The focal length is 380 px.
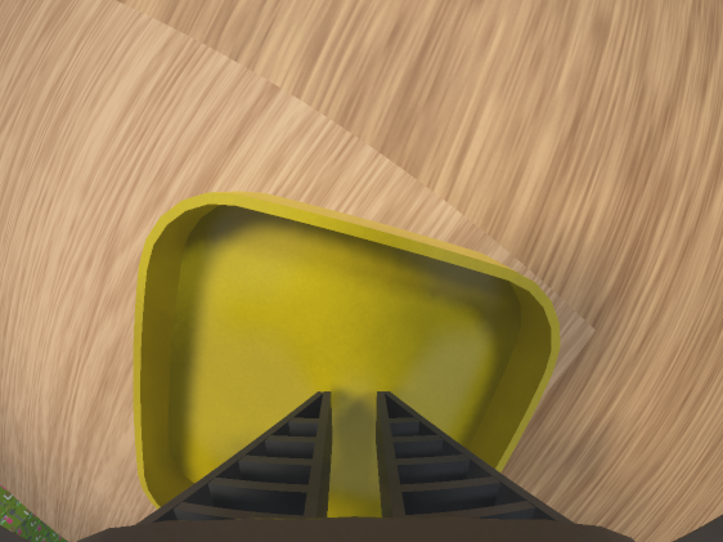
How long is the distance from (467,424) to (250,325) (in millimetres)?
68

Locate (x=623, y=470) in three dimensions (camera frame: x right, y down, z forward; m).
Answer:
(0.108, 0.081, 0.113)

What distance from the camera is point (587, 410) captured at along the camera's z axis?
106 millimetres

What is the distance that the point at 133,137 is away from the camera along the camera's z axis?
8.7 centimetres

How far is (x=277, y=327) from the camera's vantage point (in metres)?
0.095

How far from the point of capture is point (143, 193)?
3.56 inches

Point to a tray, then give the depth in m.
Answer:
(323, 326), 0.095 m

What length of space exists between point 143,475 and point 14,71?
0.473 ft

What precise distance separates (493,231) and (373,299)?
36 mm

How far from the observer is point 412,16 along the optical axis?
0.081 m

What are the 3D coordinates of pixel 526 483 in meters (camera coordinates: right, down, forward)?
(0.060, 0.076, 0.112)

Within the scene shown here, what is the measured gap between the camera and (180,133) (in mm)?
87

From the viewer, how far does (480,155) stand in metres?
0.089

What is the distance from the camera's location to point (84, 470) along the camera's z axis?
11.3 centimetres

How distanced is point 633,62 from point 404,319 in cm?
10.6
